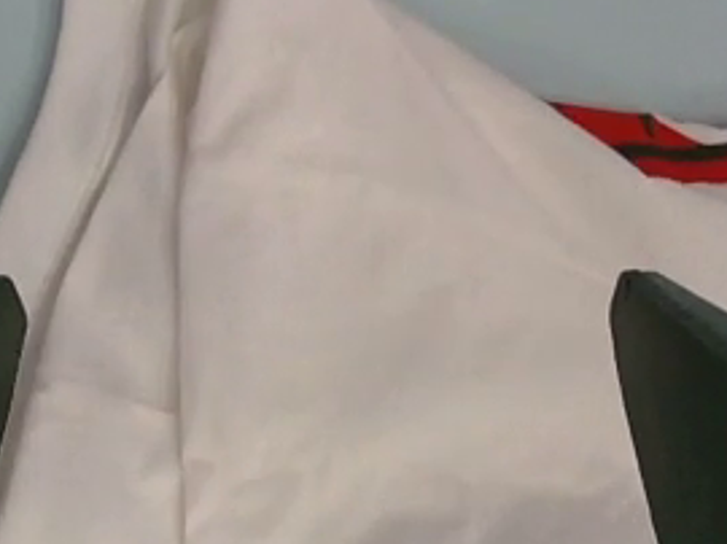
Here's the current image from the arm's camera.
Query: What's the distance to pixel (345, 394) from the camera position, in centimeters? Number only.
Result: 37.0
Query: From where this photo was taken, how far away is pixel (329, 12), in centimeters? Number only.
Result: 37.1
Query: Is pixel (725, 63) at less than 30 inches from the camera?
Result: Yes
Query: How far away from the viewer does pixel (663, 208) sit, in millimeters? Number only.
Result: 418
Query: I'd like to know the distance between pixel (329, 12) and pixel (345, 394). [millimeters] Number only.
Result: 135
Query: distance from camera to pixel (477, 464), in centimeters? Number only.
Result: 38.8
